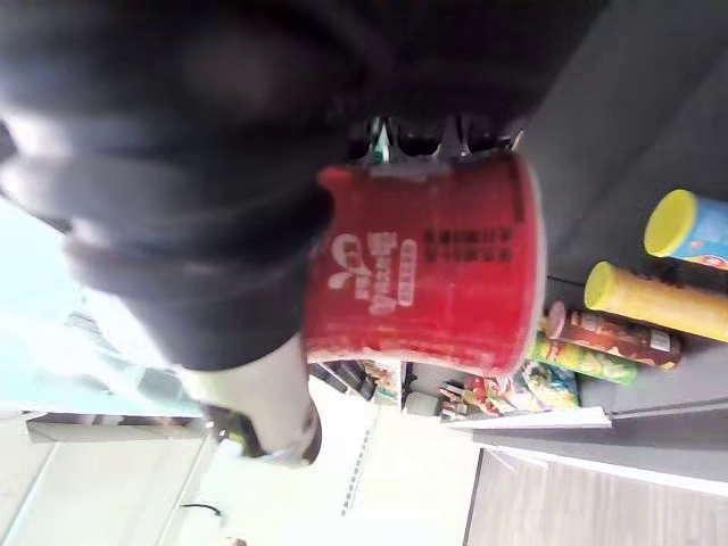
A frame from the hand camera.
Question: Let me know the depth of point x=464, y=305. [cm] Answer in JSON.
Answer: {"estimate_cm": 8.5}

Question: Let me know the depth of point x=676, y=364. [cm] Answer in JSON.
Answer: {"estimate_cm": 54.6}

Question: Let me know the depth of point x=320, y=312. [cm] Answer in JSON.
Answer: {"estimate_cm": 9.0}

